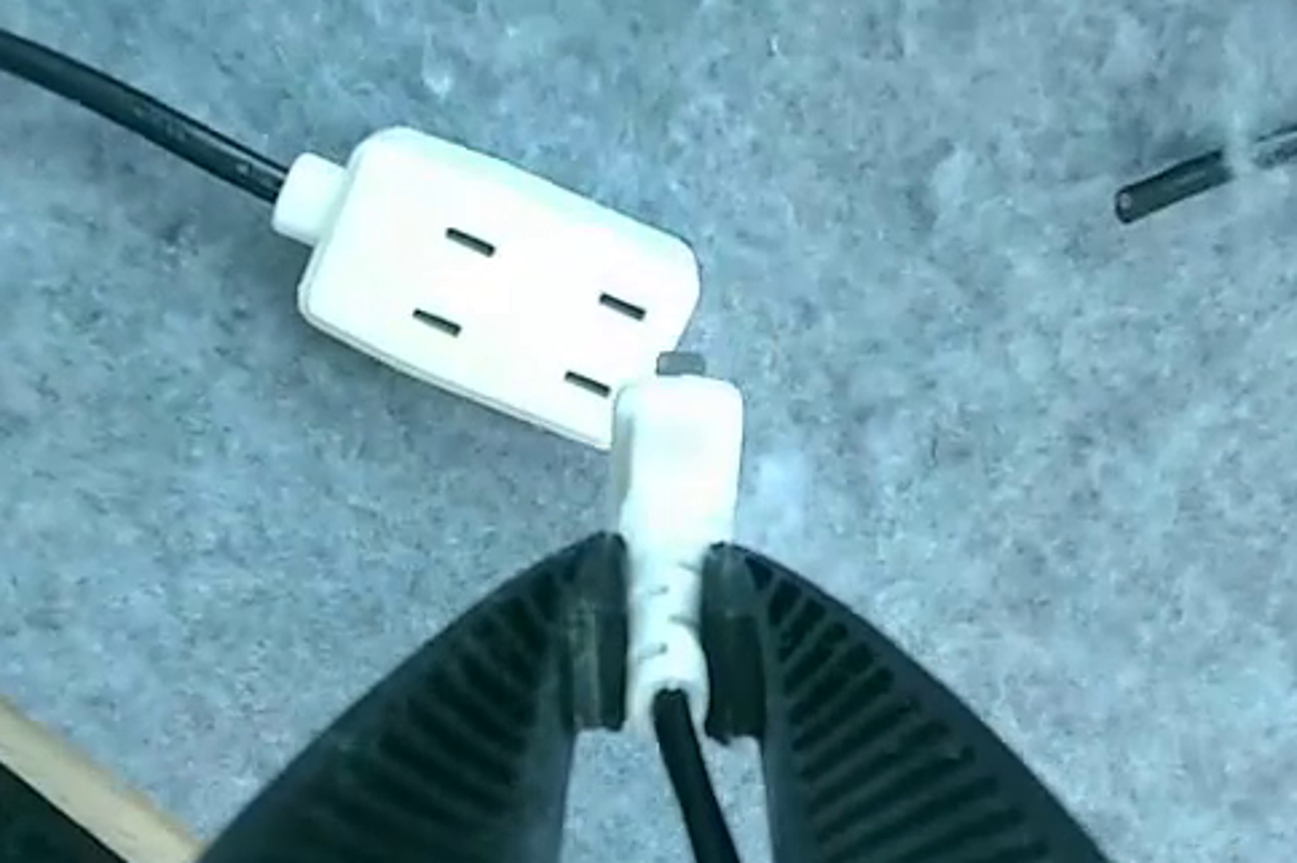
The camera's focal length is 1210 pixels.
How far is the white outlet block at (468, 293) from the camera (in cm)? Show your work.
Actual size ≈ 3.2 cm
Endpoints: (430, 381), (521, 173)
Apparent size = sqrt((521 - 430)^2 + (381 - 173)^2) = 227 px
Depth = focal length * actual size / apparent size = 1210 * 3.2 / 227 = 17.1 cm
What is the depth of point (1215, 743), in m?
0.21
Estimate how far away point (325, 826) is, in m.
0.09
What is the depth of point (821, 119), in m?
0.18
